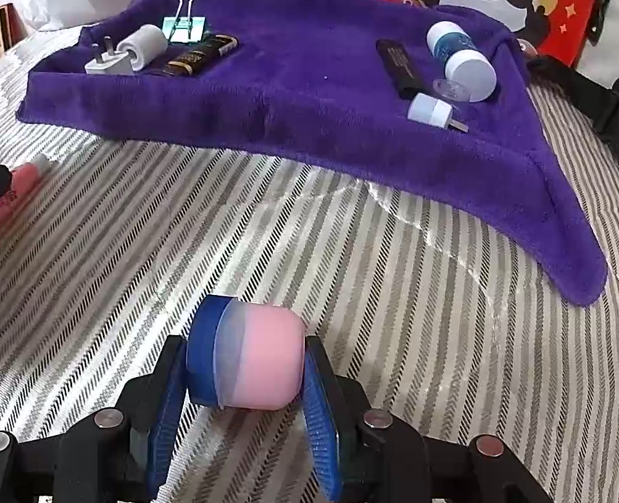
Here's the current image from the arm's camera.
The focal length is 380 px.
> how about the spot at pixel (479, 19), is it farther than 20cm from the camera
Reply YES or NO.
YES
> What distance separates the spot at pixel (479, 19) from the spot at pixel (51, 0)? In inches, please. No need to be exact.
~18in
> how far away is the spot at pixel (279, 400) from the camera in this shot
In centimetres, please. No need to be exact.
~11cm
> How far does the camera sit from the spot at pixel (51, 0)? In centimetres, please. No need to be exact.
~30cm
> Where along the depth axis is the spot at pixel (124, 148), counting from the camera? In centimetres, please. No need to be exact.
~20cm
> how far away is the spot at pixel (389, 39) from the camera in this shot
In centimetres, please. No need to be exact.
~29cm
